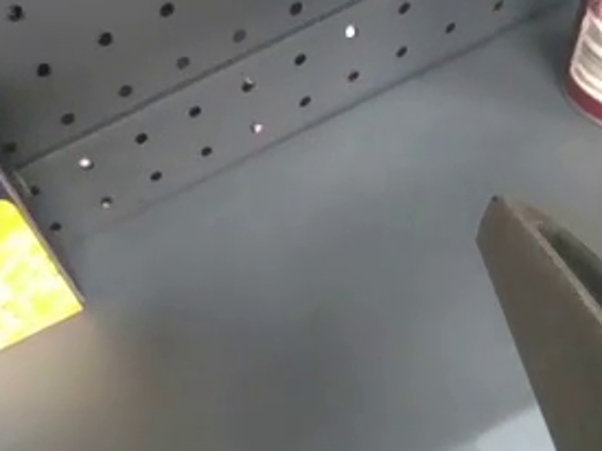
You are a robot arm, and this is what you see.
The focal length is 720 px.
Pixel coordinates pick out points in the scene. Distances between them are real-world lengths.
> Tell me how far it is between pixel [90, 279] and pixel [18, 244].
My estimate is 68 mm.
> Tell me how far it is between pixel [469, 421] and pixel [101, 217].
My estimate is 169 mm.
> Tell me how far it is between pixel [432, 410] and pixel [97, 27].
My estimate is 181 mm.
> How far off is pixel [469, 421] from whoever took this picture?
It's about 266 mm away.
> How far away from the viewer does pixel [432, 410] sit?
268 mm from the camera.
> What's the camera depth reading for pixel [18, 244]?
It's 240 mm away.
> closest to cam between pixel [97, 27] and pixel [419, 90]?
Pixel [97, 27] is in front.
